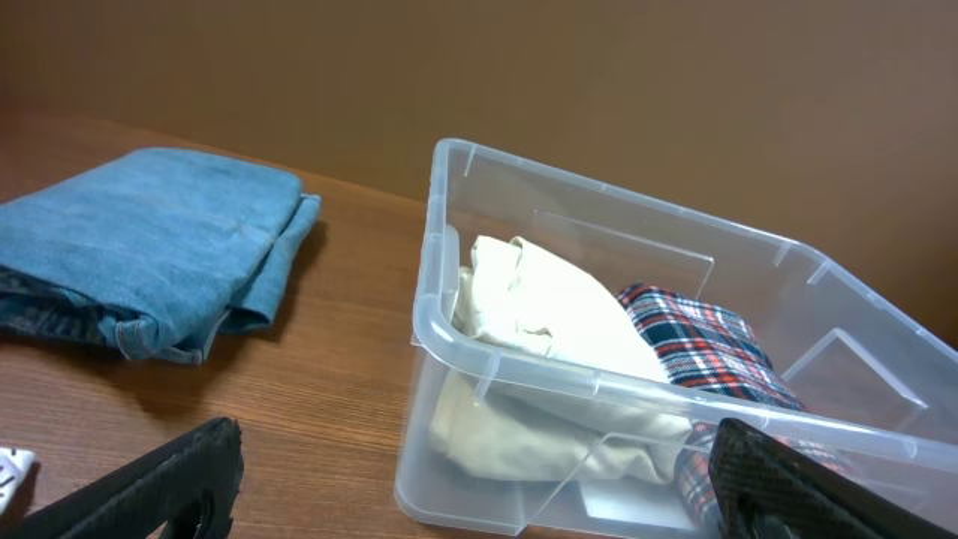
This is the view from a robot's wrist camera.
Suppose the image is cut in two down the middle and only the left piece is saved. Is the part of the container at pixel (870, 369) in the saved piece?
no

Is it false that the container at pixel (870, 369) sits right of the photo's centre?
no

Reading the photo left to right like a line of English text, do you come to the blue garment at pixel (147, 247) before or after the photo's centre?
before

